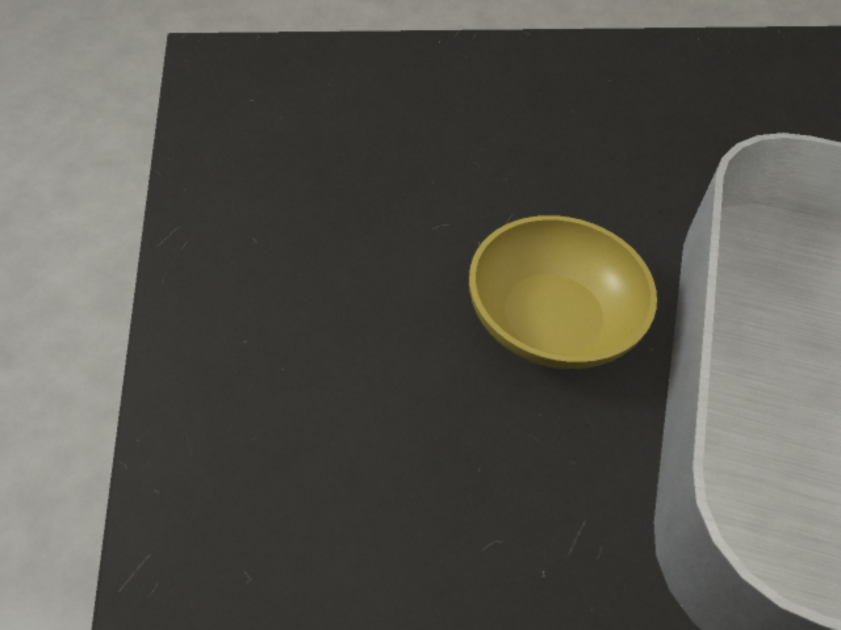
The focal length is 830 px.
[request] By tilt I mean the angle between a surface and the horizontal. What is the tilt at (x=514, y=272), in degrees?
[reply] 35 degrees
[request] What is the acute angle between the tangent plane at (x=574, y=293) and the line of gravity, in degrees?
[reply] 90 degrees
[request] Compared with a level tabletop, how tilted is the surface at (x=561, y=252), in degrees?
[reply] 43 degrees
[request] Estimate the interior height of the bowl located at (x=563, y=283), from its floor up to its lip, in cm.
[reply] 2.5 cm
